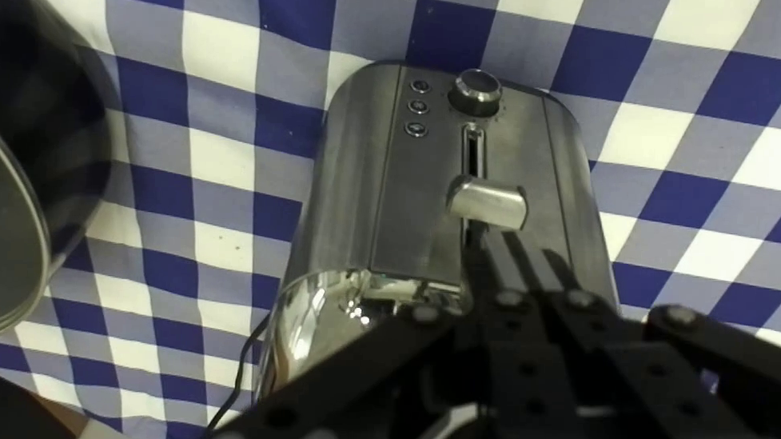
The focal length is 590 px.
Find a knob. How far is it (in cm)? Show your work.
Pixel: (477, 89)
Edges: (453, 83), (500, 104)
Size in pixels = sqrt((500 - 453)**2 + (104 - 83)**2) = 51 px
Actual size ~ 2.6 cm
Distance from the camera = focal length * actual size / size in pixels = 590 * 2.6 / 51 = 30.1 cm
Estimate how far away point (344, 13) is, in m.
0.33
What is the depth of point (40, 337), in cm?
54.3
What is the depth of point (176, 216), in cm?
43.4
